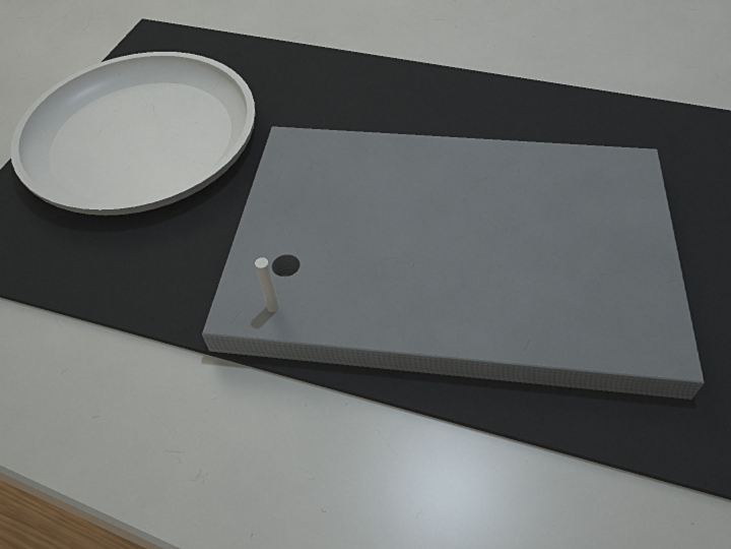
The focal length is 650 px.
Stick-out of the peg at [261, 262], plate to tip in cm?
3.0 cm.
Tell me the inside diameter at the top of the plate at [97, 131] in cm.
12.3 cm.
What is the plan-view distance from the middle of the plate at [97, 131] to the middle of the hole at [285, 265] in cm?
13.7 cm.
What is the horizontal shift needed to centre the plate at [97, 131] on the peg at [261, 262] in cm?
15.2 cm.
